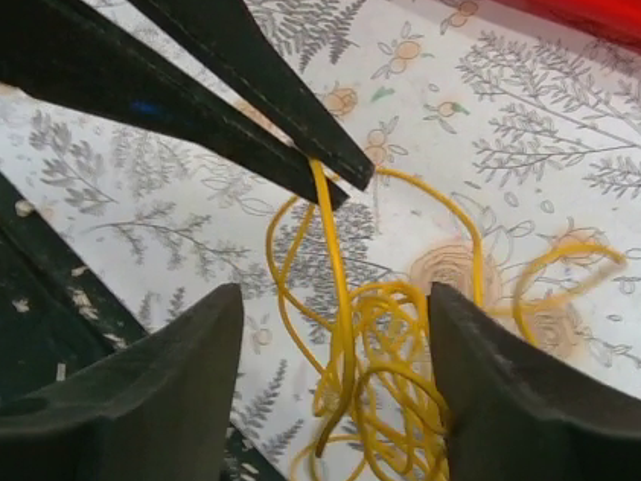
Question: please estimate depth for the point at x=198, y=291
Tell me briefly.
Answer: Depth: 30.7 centimeters.

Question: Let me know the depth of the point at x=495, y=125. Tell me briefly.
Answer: The depth is 27.3 centimeters.

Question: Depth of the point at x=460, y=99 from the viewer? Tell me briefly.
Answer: Looks like 28.4 centimeters.

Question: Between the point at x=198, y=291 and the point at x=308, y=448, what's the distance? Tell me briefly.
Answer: Looks like 9.7 centimeters.

